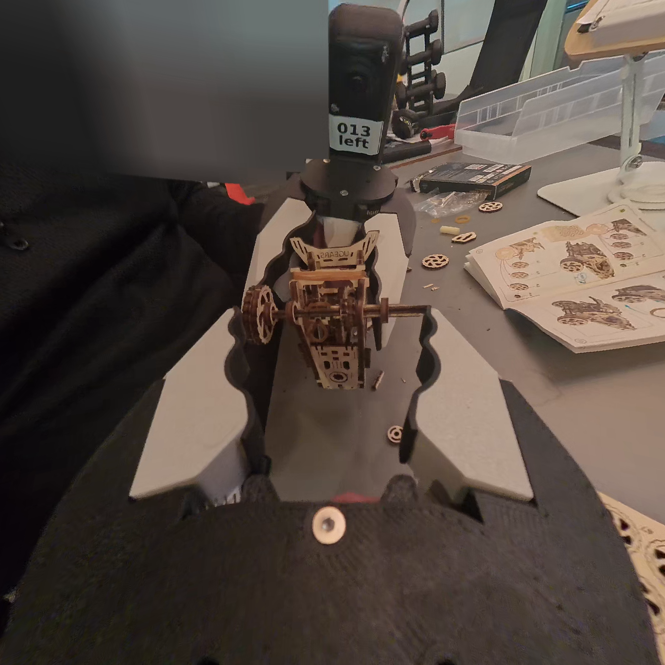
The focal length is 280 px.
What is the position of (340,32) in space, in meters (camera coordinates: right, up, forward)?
(0.004, 0.158, 0.147)

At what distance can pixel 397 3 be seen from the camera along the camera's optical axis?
3.759 metres

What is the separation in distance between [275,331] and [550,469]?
308mm

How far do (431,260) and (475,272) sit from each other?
0.063m

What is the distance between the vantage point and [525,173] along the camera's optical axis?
1.500 ft

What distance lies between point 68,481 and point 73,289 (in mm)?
135

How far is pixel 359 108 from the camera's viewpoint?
0.184 metres

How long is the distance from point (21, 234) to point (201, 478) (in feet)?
0.726

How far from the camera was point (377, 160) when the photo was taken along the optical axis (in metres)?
0.226

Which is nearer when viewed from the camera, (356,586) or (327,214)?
(356,586)

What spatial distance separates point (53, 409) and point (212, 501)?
190mm

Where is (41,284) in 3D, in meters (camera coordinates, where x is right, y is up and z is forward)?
(-0.183, 0.030, 0.176)

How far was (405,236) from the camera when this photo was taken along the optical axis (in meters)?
0.189

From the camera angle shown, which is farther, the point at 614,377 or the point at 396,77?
the point at 614,377

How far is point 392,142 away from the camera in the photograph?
831 mm

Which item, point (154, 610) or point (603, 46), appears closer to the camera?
point (154, 610)

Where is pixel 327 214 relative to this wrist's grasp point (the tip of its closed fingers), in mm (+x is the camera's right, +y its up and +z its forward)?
(-5, 75, 60)

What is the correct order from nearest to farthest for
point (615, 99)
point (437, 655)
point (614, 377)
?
point (437, 655), point (614, 377), point (615, 99)

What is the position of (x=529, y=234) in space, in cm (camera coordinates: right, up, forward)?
(21.2, 10.5, 30.0)

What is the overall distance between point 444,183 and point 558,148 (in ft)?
0.799

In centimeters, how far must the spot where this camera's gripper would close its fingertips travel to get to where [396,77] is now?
14.0

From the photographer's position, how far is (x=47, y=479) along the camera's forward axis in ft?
0.611

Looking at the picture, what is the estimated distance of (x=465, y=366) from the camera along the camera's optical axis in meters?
0.092

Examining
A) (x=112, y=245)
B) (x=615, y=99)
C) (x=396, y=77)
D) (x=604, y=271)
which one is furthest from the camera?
(x=615, y=99)

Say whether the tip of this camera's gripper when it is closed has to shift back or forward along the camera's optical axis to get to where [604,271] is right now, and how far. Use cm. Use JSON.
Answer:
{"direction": "forward", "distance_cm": 11.2}

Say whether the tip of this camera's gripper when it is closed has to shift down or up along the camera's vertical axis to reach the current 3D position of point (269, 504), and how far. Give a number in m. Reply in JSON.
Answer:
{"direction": "down", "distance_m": 0.047}

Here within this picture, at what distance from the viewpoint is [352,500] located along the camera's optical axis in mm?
183
